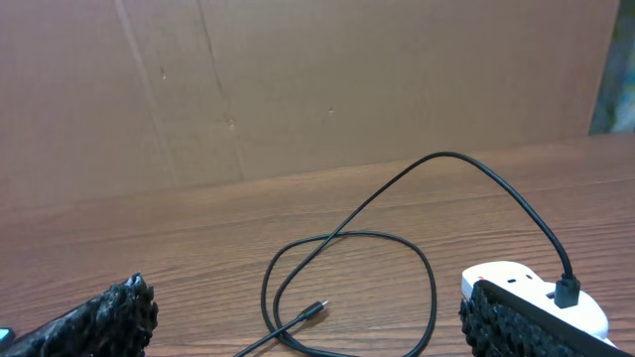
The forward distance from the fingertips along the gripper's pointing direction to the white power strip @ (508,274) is 0.162 m.
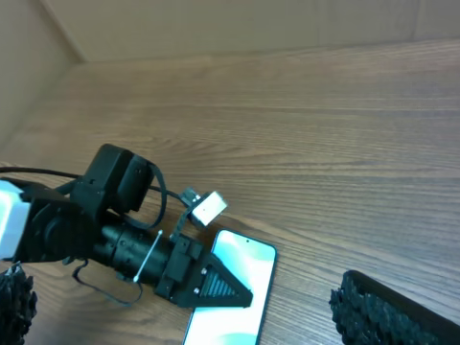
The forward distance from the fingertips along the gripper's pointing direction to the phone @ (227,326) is 0.172 m.
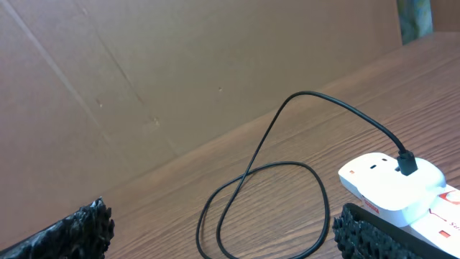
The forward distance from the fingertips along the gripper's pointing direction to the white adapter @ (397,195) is 0.096 m.
